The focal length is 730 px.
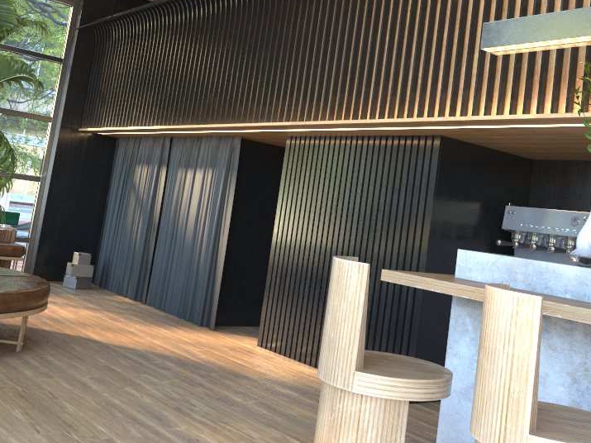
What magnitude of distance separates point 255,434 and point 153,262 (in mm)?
4934

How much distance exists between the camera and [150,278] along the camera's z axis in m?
9.04

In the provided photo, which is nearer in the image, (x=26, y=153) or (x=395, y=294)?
(x=395, y=294)

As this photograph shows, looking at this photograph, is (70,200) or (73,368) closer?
(73,368)

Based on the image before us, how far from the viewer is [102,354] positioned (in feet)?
19.9

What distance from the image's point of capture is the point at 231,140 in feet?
26.0

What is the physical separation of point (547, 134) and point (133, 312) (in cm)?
522

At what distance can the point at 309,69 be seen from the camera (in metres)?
6.24

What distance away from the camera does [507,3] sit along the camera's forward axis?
462 centimetres

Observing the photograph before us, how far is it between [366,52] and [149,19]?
4.10m

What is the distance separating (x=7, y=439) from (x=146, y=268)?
5.26m

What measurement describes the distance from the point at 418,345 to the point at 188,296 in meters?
3.38

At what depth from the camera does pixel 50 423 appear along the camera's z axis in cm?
421

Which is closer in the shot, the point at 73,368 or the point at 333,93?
the point at 73,368

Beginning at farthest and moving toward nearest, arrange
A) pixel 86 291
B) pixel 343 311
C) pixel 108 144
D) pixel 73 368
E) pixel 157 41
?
pixel 108 144 > pixel 86 291 > pixel 157 41 > pixel 73 368 > pixel 343 311

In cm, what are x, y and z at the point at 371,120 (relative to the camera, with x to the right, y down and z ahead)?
(57, -76, 544)

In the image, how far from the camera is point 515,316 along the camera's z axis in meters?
2.27

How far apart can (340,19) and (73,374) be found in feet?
11.0

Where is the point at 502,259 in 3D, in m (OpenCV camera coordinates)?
(1.05, 0.20, 3.70)

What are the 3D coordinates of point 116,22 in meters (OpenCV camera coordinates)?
(-2.35, -2.60, 9.56)

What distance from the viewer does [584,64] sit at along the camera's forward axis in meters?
4.06

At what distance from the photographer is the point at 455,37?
16.3 feet

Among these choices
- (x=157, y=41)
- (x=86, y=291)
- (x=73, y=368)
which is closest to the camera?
(x=73, y=368)
